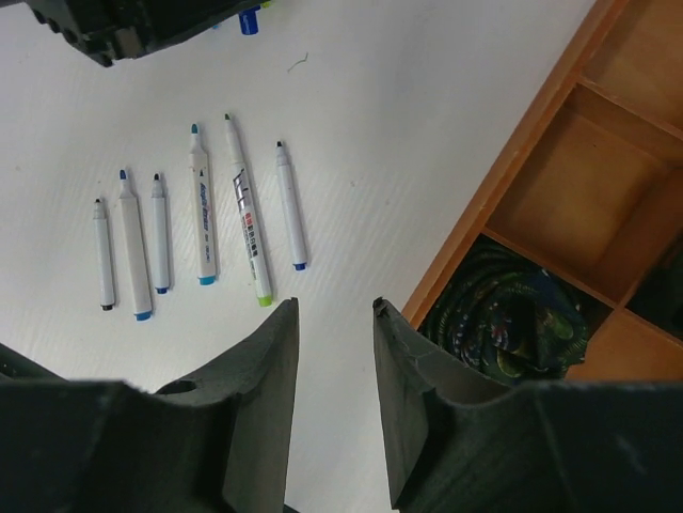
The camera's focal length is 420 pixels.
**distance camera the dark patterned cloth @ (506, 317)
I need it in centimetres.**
The dark patterned cloth @ (506, 317) sits about 20.6 cm away.

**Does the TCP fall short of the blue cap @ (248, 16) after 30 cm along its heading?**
No

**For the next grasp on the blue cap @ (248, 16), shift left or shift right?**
Left, I think.

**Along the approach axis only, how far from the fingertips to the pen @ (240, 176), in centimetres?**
Around 13.7 cm to go.

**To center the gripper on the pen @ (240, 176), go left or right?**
It's left for the pen @ (240, 176).

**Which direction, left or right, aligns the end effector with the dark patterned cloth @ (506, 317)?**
Hmm, right.

